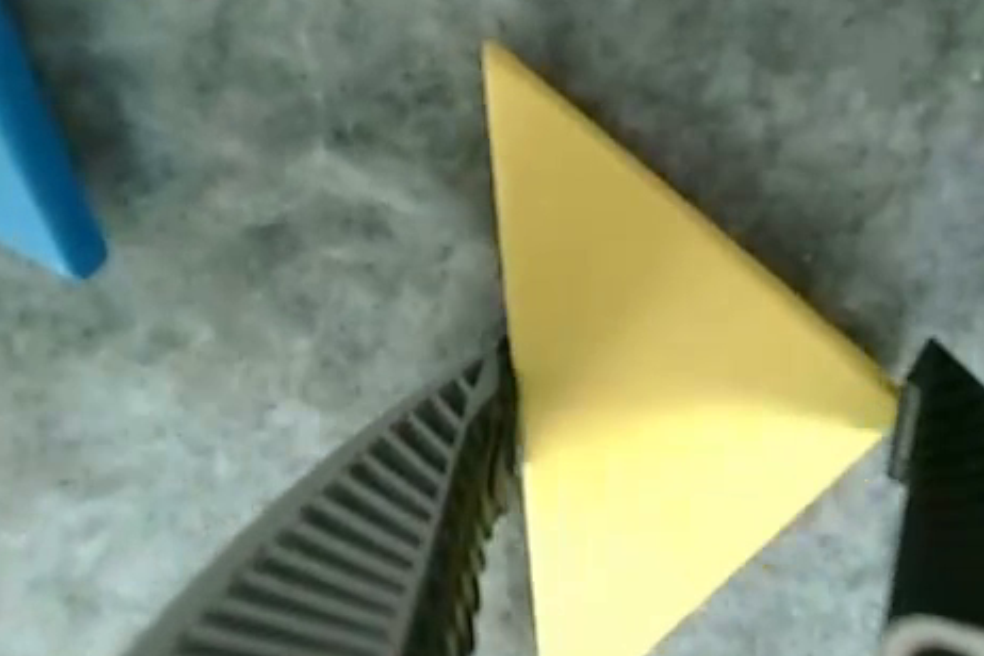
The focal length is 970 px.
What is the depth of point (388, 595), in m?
0.08
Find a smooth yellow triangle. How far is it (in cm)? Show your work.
Position in the image: (695, 405)
Edge pixels: (519, 388), (865, 356)
Apparent size = sqrt((865 - 519)**2 + (388 - 356)**2) = 347 px
Real size ~ 4.0 cm
Distance = focal length * real size / apparent size = 970 * 4.0 / 347 = 11.2 cm
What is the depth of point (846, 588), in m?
0.14
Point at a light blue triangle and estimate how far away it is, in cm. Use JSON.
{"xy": [13, 188], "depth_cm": 9.2}
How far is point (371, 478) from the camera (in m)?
0.10
